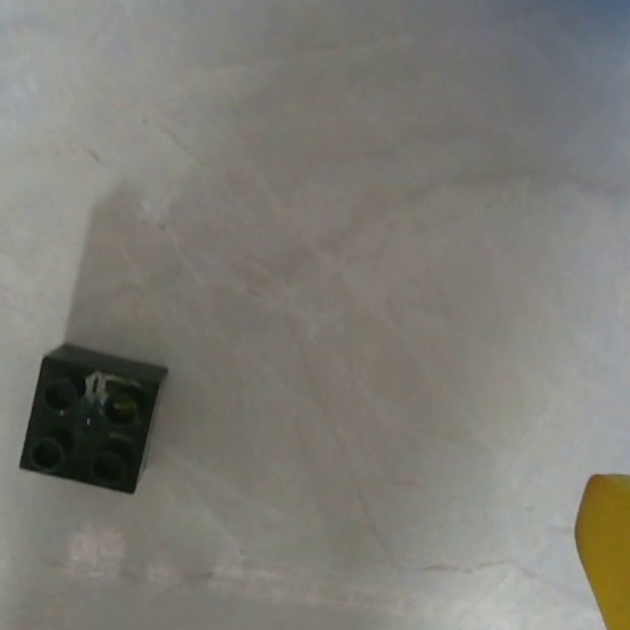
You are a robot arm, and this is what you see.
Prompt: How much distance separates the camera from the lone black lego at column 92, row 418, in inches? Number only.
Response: 6.5

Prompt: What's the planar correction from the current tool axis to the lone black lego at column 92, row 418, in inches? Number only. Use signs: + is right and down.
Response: (-1.8, 1.4)

